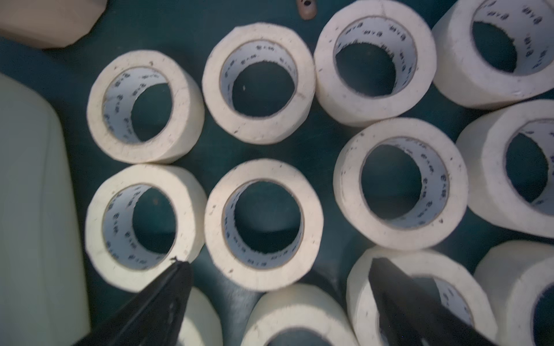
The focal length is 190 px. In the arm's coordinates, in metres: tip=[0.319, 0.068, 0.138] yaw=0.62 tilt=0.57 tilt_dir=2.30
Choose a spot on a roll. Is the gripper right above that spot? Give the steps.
Roll: pixel (263, 276)
Going straight down, the gripper lands at: (283, 228)
Error right in the image ≈ -0.019 m
Error up in the image ≈ -0.037 m
Image right, in the arm's axes = (cos(yaw), sin(yaw)) = (cos(0.62), sin(0.62)) = (0.814, 0.581)
Image up, in the arm's axes = (-sin(yaw), cos(yaw)) = (-0.581, 0.814)
Move = error right × image right + error up × image up = -0.019 × (0.814, 0.581) + (-0.037) × (-0.581, 0.814) = (0.006, -0.041) m
Goal = tip + move = (0.319, 0.068) + (0.006, -0.041) = (0.325, 0.027) m
Distance to move = √(0.006² + (-0.041)²) = 0.041 m
Lined up (within 0.02 m)? 0.041 ≥ 0.02, so no
